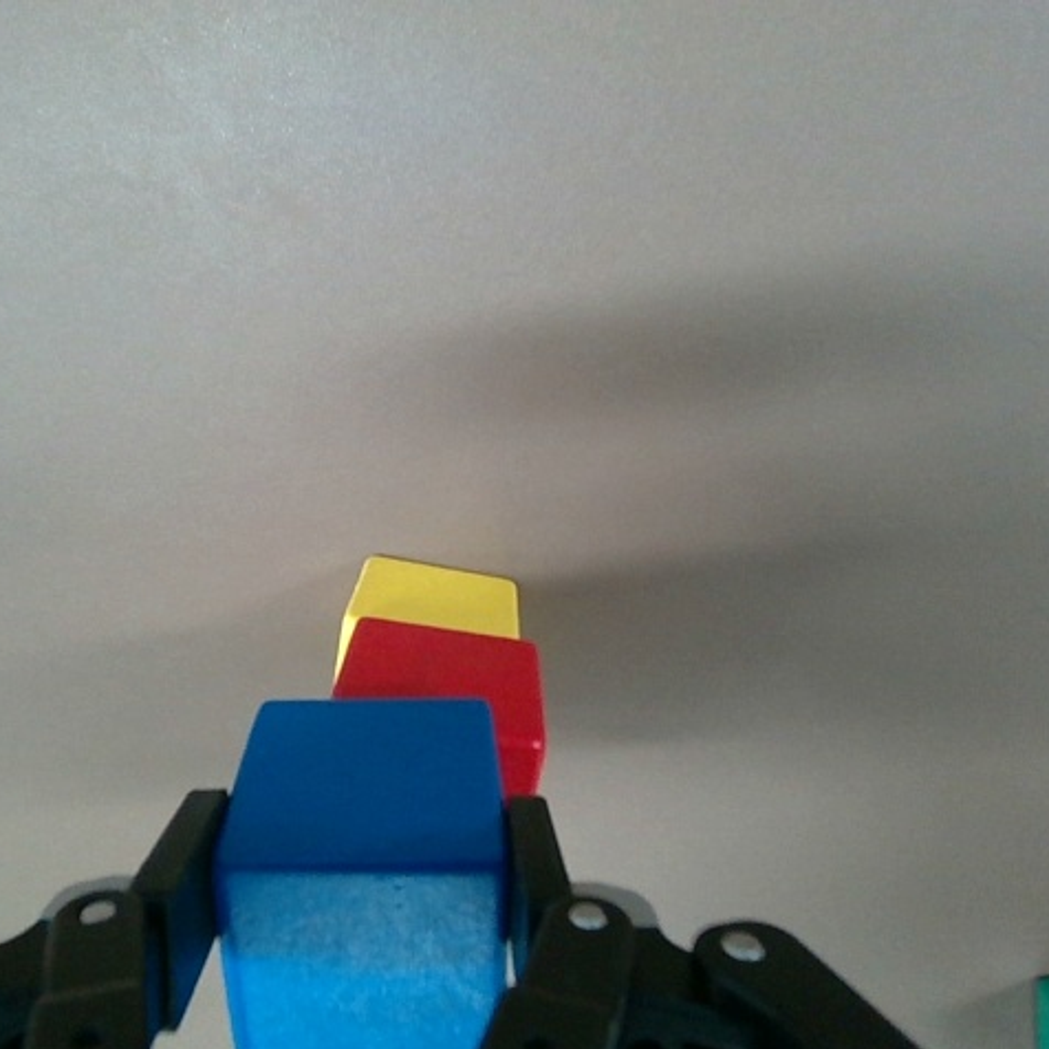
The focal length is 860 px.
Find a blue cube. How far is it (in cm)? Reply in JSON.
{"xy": [362, 849], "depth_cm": 13.7}
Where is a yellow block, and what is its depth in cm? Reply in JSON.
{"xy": [415, 593], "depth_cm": 25.0}
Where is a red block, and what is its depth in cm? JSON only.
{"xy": [395, 660], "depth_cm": 21.1}
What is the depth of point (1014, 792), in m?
0.289
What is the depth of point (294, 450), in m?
0.265
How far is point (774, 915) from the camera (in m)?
0.313
